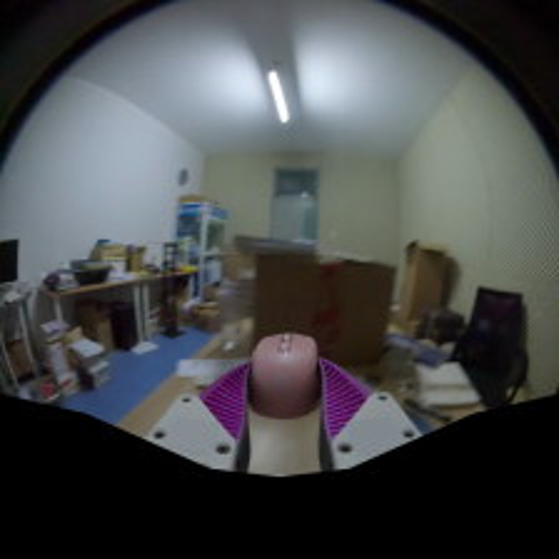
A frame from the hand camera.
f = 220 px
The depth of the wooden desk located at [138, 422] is 0.271 m.
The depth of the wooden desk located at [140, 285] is 2.175 m.
